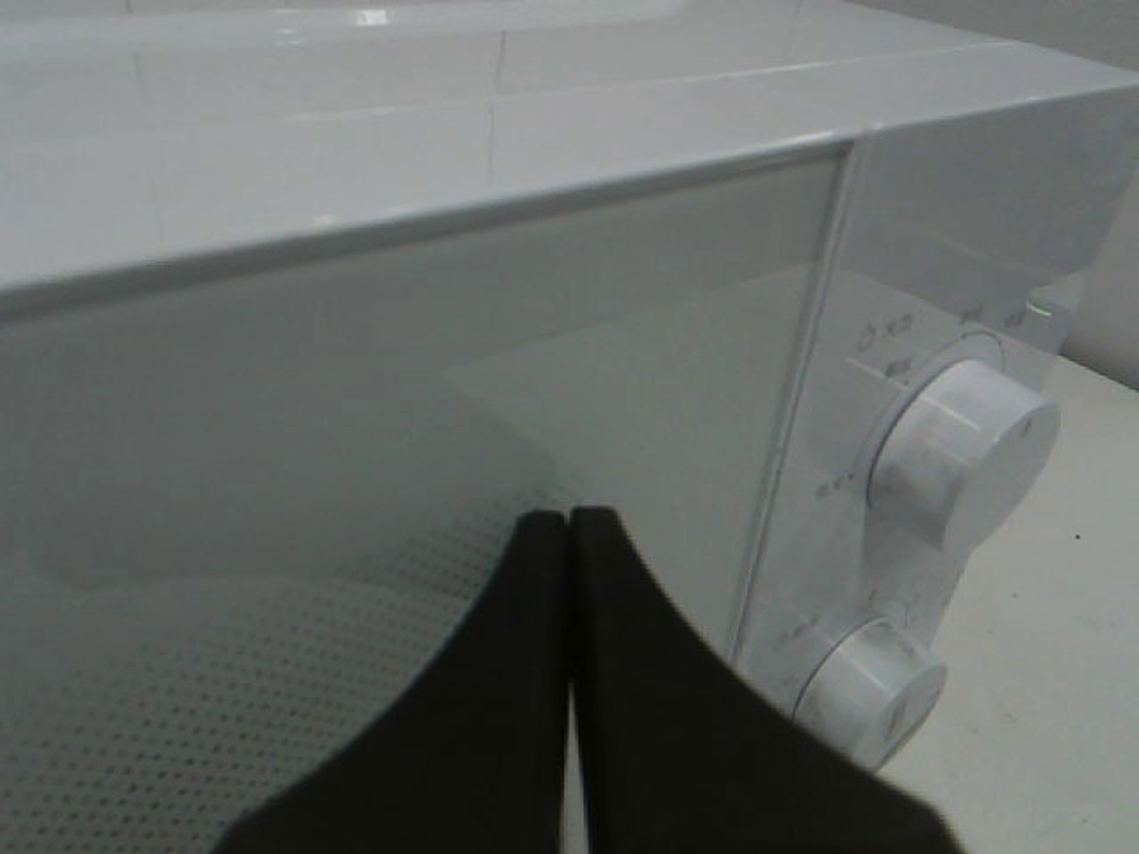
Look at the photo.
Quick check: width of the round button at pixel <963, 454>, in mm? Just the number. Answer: 32
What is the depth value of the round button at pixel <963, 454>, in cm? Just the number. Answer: 16.9
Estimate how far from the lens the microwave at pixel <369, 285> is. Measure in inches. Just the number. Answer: 3.7
